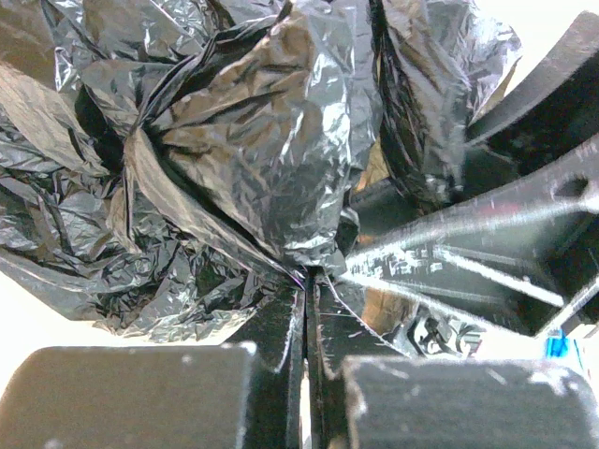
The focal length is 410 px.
The spot at pixel (574, 49) is at a depth of 13.7 centimetres.
The distance between the lens and the spot at pixel (315, 56) is 10.4 centimetres.
From the viewpoint of this photo, the spot at pixel (536, 306) is 14.7 centimetres away.
In this image, the spot at pixel (124, 26) is behind the spot at pixel (203, 98) by roughly 2.3 centimetres.
The spot at pixel (325, 282) has a depth from the camera of 12.3 centimetres.
The distance between the lens and the spot at pixel (560, 344) is 63.1 centimetres.
